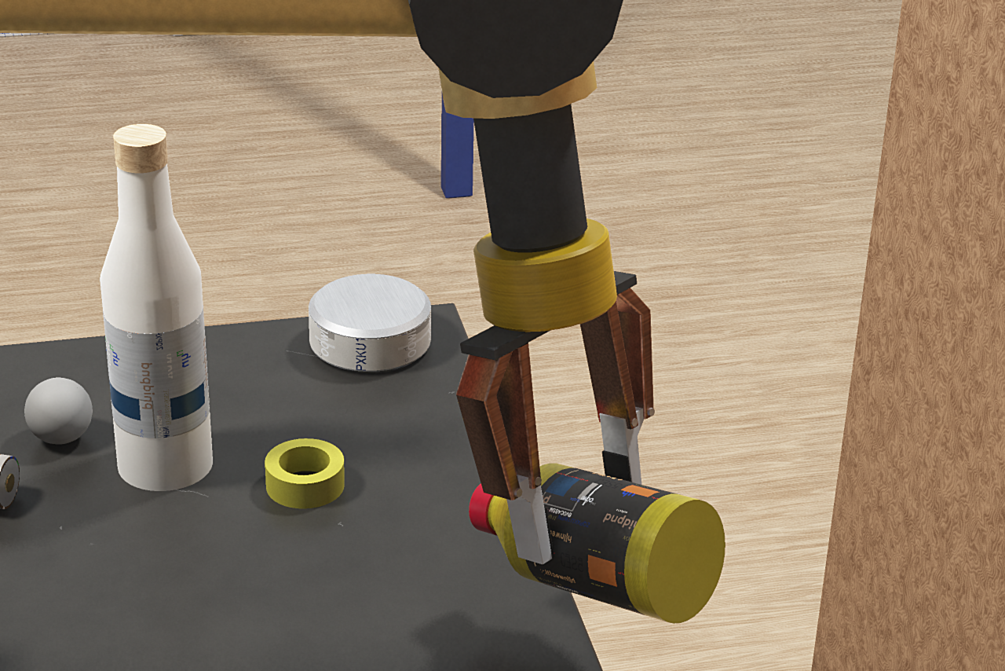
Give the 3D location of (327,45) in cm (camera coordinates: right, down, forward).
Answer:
(-33.4, -55.5, 380.1)

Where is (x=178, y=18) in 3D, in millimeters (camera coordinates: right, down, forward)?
(-148, -144, 906)

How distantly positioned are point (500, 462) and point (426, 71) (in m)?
2.757

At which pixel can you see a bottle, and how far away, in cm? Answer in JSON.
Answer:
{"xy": [154, 326], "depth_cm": 118.1}

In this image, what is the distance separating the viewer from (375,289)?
1.394m

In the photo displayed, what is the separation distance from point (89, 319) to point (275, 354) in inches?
62.78

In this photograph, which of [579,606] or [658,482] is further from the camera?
[658,482]

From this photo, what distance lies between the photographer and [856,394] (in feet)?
5.165

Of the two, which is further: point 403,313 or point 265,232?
point 265,232

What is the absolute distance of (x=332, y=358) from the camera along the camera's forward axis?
4.472 ft

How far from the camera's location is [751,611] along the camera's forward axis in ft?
7.784

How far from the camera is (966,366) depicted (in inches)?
53.97

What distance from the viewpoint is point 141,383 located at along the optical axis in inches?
47.30

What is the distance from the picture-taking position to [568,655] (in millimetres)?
1118

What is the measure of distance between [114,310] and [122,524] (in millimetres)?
133

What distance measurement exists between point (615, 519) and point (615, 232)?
2.170m

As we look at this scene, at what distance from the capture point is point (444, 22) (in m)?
0.925

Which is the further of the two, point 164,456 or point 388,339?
point 388,339
